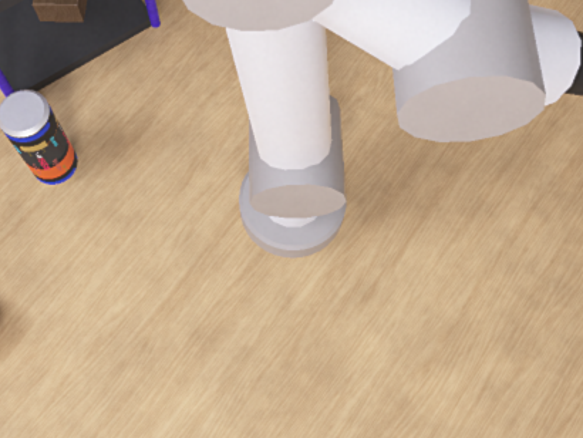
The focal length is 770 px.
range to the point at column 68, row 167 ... 0.83 metres
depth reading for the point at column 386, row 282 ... 0.83 metres
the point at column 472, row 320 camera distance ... 0.82 metres
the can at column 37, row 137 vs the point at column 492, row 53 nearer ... The point at column 492, row 53
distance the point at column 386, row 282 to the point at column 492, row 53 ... 0.42 metres
